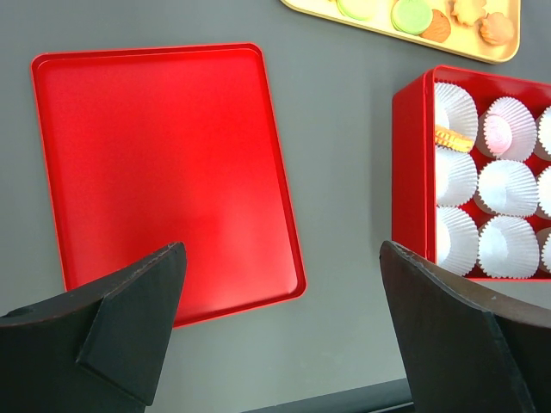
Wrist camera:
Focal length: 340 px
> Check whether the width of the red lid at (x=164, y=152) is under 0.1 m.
Nope.
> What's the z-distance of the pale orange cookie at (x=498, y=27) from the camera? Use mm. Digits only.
388
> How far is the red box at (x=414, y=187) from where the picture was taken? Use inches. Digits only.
12.6
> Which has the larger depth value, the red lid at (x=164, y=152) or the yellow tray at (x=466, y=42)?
yellow tray
